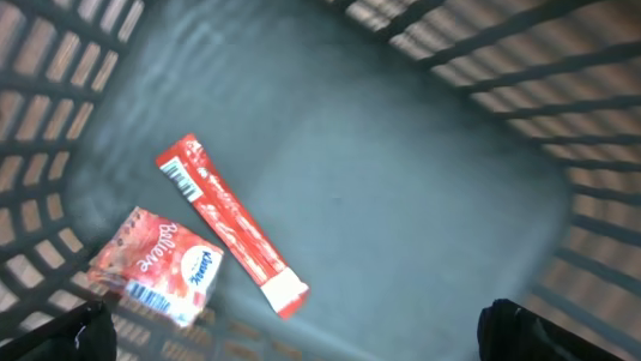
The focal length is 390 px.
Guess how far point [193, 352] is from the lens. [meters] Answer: The camera is 0.232m from point [193, 352].
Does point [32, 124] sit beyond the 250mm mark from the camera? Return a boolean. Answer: False
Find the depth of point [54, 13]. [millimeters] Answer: 173mm from the camera.
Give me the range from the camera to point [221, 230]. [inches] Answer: Approximately 11.2in.
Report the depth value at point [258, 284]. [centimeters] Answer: Its depth is about 30.0cm.
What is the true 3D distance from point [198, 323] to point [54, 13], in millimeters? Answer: Estimated: 197mm.
